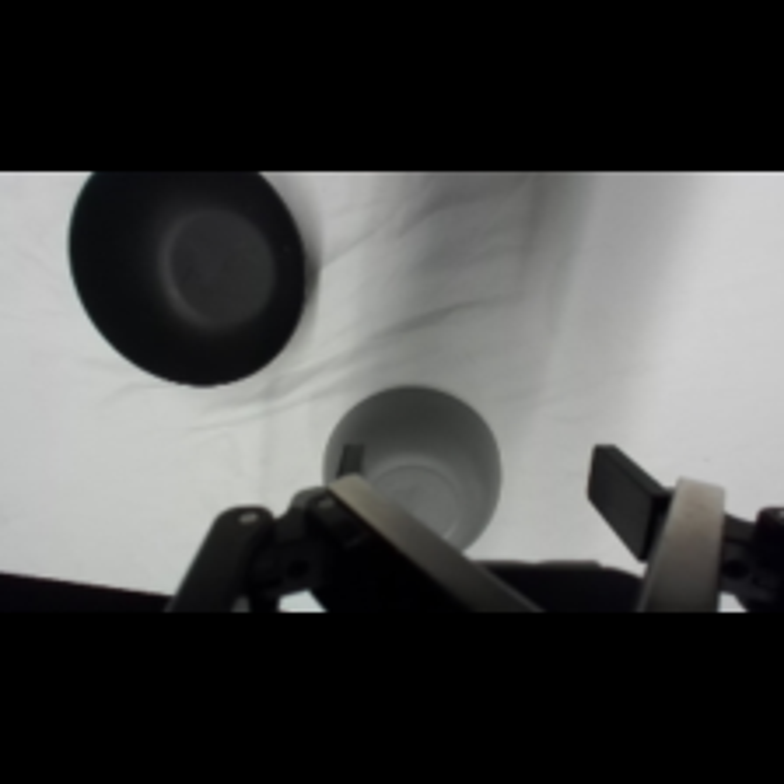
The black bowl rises 5.3 cm from the table.
